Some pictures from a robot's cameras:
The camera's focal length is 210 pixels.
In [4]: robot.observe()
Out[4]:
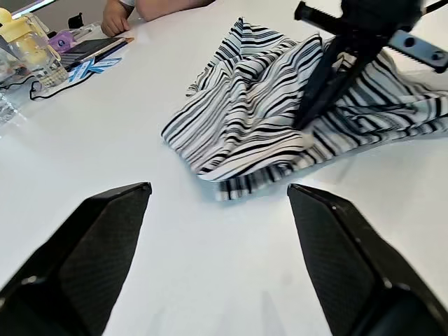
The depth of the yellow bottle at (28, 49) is 0.516m.
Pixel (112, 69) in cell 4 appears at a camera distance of 0.528m.
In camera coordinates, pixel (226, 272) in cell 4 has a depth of 0.156m.
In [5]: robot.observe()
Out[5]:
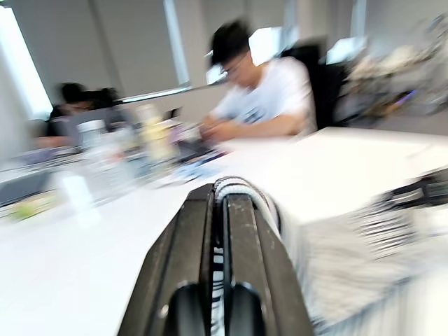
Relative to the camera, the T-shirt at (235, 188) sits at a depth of 0.085m.
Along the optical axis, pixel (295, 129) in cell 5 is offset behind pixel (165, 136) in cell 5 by 0.164m.
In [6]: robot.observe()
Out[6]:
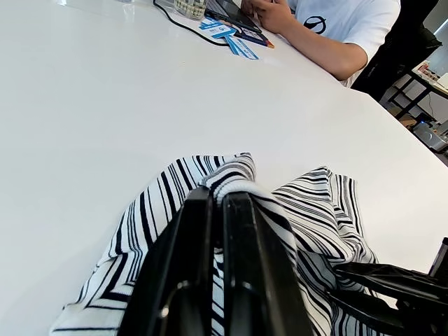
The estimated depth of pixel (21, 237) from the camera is 0.139m.
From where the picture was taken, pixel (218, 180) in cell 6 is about 0.092m away.
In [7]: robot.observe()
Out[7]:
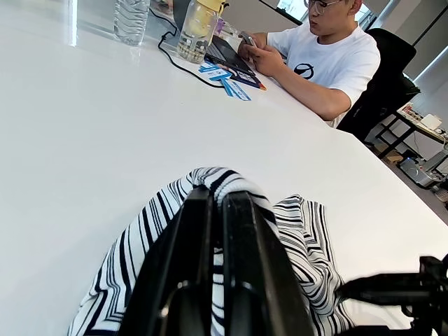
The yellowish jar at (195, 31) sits 0.526m from the camera.
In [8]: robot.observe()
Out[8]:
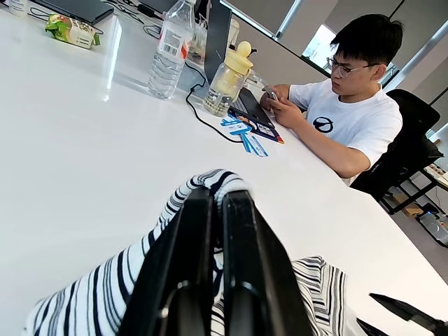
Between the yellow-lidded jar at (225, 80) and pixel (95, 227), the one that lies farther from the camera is the yellow-lidded jar at (225, 80).
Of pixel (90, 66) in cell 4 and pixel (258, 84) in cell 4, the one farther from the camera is pixel (90, 66) in cell 4.
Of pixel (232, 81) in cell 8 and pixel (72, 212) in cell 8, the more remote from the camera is pixel (232, 81) in cell 8.
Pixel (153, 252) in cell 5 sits 0.060m from the camera.
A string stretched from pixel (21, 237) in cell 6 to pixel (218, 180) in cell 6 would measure 0.146m.
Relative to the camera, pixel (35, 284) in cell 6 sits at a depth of 0.128m.
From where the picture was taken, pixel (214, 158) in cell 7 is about 0.329m away.
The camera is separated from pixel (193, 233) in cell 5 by 0.062m.
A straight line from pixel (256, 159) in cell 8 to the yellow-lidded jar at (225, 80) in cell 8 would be 0.223m long.
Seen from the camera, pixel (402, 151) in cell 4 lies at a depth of 0.185m.
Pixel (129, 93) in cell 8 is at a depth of 0.456m.
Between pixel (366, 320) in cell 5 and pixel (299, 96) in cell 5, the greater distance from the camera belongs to pixel (299, 96) in cell 5.
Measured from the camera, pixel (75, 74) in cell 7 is 0.320m away.
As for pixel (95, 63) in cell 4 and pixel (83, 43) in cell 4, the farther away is pixel (83, 43) in cell 4.
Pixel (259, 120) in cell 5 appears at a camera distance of 1.061m.
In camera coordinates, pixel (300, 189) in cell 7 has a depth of 0.378m.
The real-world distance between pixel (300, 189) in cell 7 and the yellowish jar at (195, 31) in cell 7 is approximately 0.462m.
